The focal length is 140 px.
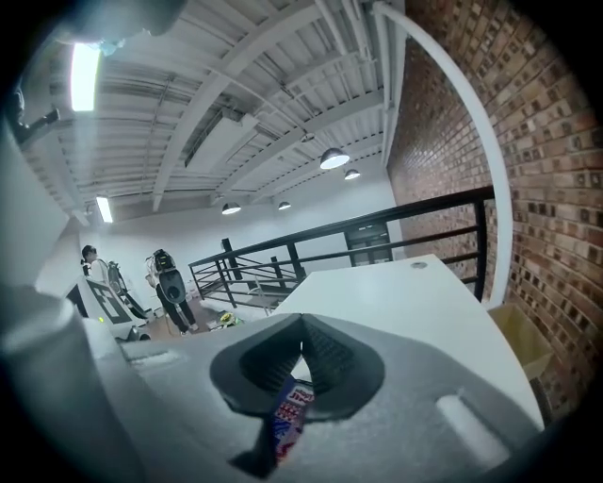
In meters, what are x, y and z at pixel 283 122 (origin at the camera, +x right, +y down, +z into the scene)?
(-0.377, -2.310, 2.200)

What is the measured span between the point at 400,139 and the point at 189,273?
20.494 feet

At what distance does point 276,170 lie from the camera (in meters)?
4.409

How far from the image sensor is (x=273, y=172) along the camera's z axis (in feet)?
14.661

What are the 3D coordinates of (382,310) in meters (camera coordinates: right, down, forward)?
(0.210, 0.177, 0.332)

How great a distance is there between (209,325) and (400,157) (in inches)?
190.40

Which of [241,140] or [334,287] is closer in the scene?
[334,287]

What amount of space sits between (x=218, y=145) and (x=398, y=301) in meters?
2.808

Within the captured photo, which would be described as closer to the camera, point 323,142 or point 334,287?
point 334,287

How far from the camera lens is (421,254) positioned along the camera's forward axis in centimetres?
272.9

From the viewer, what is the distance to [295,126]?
7.988 ft

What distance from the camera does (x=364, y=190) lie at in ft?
17.514

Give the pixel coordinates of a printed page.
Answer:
(287, 415)

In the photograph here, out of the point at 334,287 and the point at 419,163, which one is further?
the point at 419,163

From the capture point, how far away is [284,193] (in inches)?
260.29

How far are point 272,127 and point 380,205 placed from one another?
15.850 ft

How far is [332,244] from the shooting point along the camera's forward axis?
6.520 m

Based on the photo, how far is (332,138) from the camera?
3220 mm
